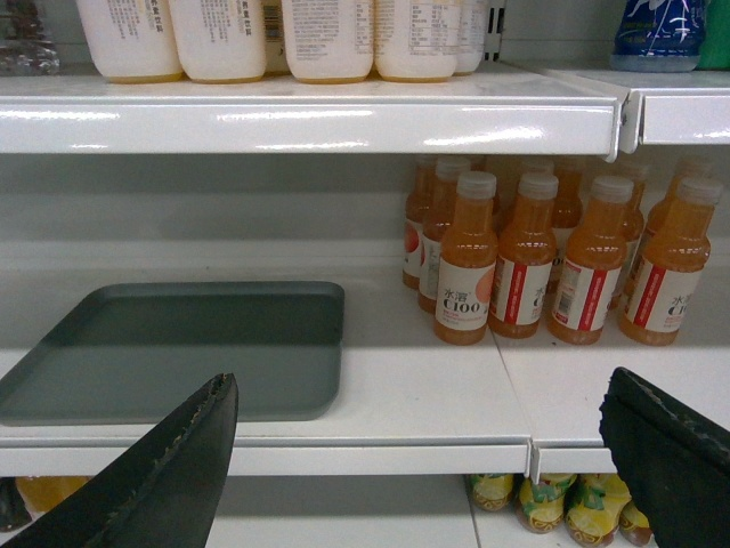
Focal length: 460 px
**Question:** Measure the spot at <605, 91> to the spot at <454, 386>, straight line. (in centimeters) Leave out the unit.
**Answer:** 30.4

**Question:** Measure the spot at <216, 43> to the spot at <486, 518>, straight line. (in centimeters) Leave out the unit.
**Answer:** 65.8

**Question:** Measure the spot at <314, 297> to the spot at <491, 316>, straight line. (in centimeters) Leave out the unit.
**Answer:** 23.5

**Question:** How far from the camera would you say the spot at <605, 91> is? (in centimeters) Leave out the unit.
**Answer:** 30.3

